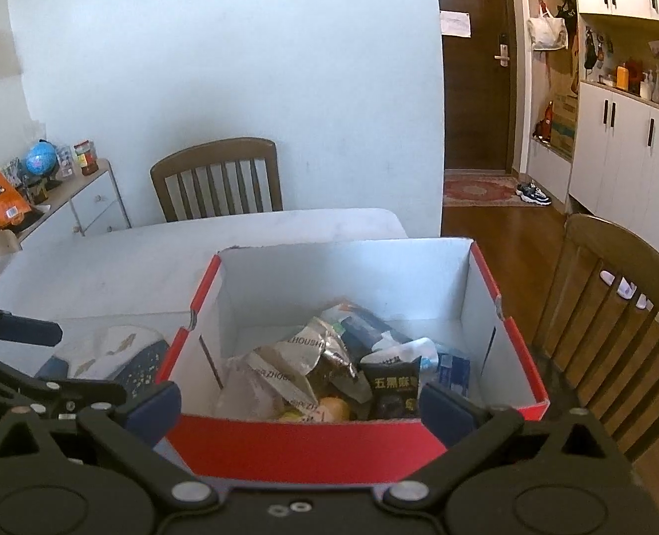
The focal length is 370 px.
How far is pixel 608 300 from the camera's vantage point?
1.909ft

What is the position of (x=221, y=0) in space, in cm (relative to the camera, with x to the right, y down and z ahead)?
(-33.7, -91.1, 96.8)

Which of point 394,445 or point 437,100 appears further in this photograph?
point 437,100

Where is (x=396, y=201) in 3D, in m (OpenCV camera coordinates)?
(0.260, -0.257, 1.402)

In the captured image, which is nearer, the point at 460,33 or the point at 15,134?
the point at 15,134

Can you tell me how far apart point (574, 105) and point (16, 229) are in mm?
2921

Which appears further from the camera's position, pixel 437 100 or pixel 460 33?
pixel 460 33

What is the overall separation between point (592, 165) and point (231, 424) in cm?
244.1

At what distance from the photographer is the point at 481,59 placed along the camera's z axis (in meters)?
2.379

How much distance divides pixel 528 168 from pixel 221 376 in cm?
304.9

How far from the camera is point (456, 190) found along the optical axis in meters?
2.584

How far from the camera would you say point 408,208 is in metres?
1.421

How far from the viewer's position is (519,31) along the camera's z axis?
2160 mm

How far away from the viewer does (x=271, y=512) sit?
0.050 m

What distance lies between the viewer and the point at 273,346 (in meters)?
0.314

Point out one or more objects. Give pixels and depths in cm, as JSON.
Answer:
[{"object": "black sachet", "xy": [394, 386], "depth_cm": 27.4}, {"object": "box", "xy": [310, 449], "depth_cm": 23.0}, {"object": "blue-white carton", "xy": [452, 369], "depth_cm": 34.3}, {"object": "mat", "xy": [135, 356], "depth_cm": 41.4}]

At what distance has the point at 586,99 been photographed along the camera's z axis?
5.609 feet

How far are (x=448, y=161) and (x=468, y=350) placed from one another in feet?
9.045
